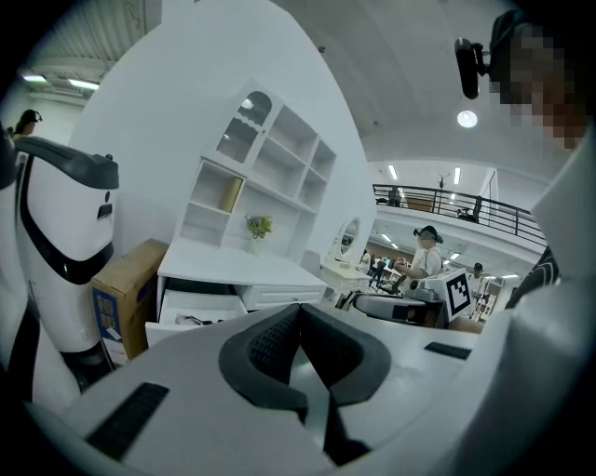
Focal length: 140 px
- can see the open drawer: Yes.
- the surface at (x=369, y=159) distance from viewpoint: 511 centimetres.
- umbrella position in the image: Not visible.
